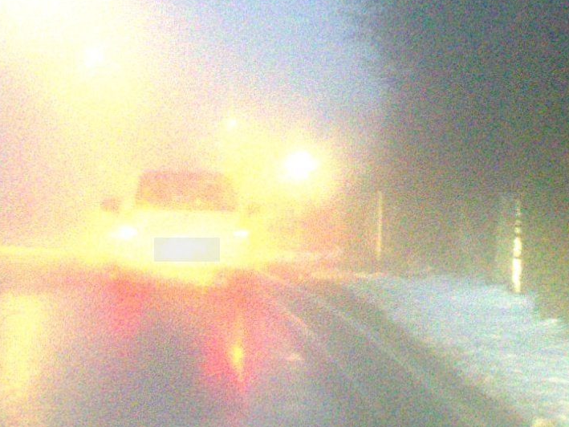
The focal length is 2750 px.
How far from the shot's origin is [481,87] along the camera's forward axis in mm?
30619

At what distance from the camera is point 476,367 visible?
20211 mm

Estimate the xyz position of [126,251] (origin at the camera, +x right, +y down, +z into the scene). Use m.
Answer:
(-1.72, 0.41, 30.16)

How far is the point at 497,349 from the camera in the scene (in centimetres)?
2041

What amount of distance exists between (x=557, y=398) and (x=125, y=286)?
13135 millimetres

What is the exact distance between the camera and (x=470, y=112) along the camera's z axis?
32847 mm

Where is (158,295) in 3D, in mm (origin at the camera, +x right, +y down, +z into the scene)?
(-1367, 885, 29957)

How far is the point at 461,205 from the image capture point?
3422cm

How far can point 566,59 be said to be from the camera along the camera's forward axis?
2009 centimetres

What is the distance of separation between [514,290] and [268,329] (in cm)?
362

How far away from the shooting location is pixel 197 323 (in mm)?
30003

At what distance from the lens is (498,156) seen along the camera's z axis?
3076 cm

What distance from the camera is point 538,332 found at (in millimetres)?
22752

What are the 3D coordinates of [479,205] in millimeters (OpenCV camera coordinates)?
(2441, -107, 34420)
